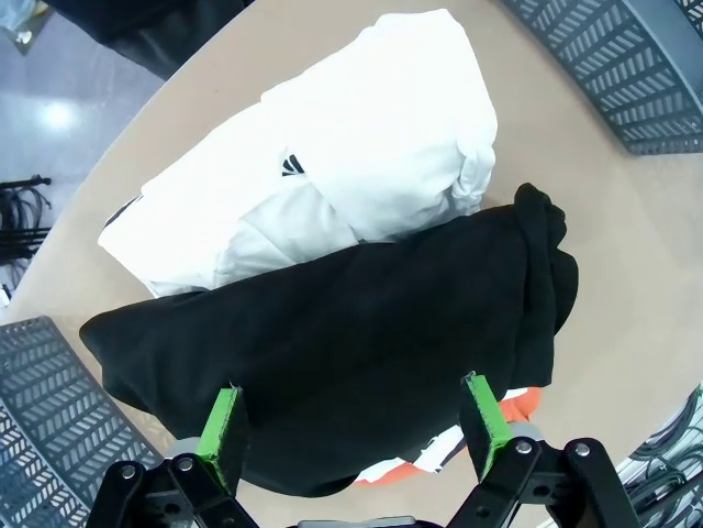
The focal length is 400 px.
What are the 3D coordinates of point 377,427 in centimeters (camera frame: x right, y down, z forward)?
(1.0, 6.3, 14.6)

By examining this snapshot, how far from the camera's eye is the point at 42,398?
0.272 m

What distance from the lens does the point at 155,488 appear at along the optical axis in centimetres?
8.4

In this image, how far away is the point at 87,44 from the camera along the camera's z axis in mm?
1165

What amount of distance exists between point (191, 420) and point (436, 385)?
0.314ft

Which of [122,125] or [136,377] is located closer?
[136,377]

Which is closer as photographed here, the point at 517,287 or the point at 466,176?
the point at 517,287

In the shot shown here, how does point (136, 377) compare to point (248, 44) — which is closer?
point (136, 377)

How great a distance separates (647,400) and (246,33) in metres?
0.529

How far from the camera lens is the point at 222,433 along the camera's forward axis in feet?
0.351

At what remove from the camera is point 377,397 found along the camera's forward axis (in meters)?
0.140

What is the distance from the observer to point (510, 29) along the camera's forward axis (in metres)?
0.280

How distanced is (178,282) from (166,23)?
16.53 inches

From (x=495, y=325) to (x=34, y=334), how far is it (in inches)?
16.50

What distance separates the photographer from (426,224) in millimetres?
177

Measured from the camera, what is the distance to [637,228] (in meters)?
0.295

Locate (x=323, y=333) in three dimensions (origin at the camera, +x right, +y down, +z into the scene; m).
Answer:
(-0.009, 0.023, 0.131)
